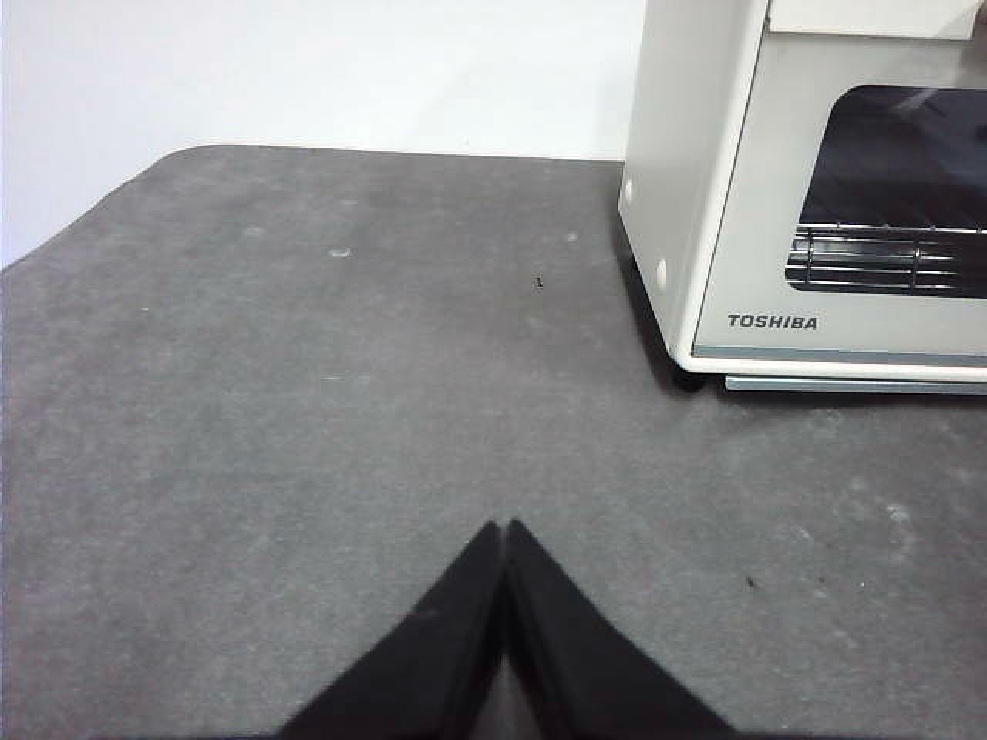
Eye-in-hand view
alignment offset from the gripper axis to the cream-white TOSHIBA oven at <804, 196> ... right by 4.8 inches, up by 1.4 inches
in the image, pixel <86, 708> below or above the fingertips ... below
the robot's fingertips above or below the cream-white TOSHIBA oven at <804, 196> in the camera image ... below
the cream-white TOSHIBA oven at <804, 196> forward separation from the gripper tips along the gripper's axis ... 7.6 inches
